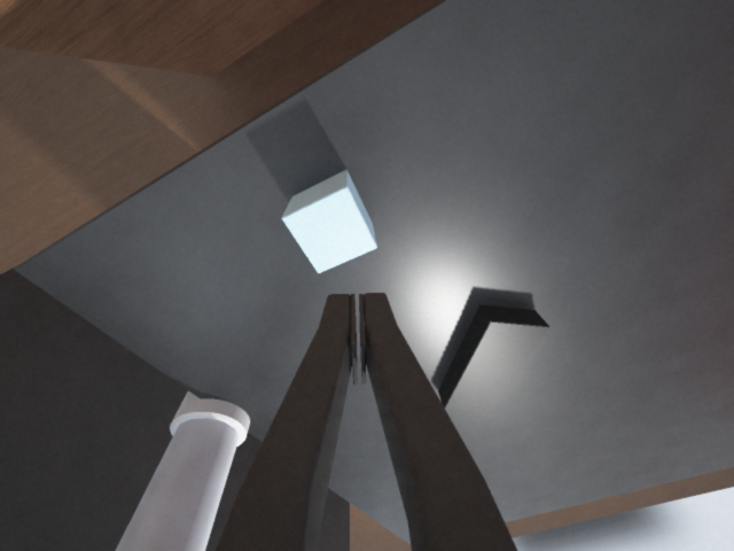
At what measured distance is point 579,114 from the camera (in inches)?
7.96

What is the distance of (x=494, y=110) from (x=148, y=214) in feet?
0.887

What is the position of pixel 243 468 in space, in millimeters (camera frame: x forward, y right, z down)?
(569, -249, 391)

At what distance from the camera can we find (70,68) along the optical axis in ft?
2.588

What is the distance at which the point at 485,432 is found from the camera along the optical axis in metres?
0.433

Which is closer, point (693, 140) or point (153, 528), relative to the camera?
point (693, 140)

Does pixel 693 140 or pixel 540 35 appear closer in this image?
pixel 540 35

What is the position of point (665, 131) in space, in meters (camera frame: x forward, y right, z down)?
(0.213, 0.225, -0.109)

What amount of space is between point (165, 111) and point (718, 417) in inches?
56.89

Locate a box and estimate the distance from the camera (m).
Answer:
(490,357), 0.298 m

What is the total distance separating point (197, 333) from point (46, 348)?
0.267 m

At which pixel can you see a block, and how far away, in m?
(330, 223), 0.185 m

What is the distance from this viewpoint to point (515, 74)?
187 millimetres

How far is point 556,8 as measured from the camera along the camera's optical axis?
17.0 centimetres

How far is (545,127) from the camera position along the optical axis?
0.206 meters

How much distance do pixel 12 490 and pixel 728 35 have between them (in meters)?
0.735

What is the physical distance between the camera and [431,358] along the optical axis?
334mm

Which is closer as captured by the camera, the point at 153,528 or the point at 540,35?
the point at 540,35

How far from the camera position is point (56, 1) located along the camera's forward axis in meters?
0.301
